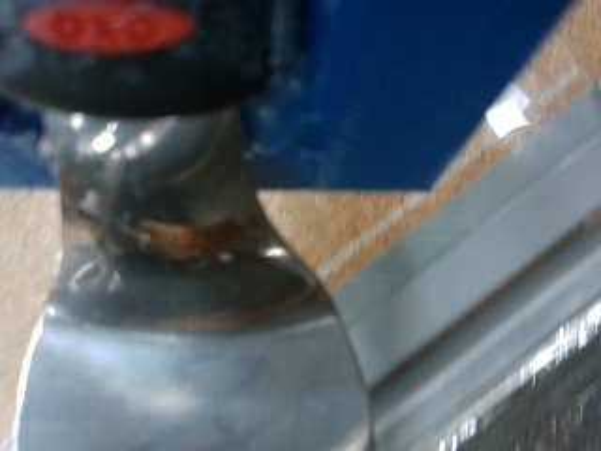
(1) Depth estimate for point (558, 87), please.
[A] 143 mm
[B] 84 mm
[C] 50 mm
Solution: A
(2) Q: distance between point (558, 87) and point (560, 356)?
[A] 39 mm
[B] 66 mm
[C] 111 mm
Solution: B
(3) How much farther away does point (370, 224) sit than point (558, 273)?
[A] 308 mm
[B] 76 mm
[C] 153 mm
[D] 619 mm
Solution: B
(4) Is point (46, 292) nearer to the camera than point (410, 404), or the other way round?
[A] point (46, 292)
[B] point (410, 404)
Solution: B
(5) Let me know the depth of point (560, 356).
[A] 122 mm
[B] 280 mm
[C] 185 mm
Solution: A
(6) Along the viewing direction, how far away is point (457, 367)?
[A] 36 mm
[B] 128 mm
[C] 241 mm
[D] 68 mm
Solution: B
